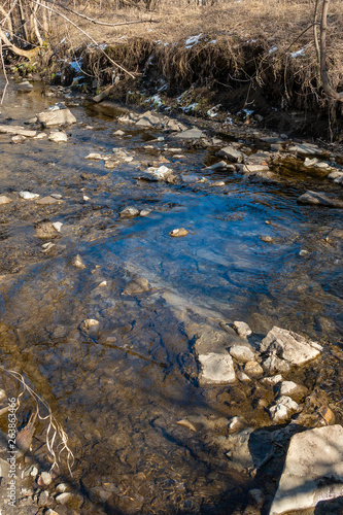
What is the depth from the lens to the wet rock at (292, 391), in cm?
239.8
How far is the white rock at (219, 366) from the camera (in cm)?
254.1
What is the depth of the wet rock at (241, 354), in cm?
264.3
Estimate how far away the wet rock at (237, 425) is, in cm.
220.3
